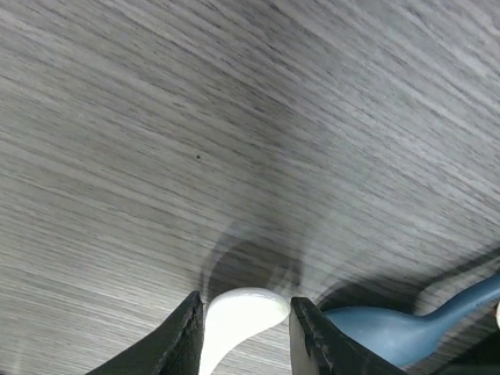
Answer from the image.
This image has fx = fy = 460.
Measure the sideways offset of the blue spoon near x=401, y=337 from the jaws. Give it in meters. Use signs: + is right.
+0.049

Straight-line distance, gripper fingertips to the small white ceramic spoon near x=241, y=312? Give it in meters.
0.004

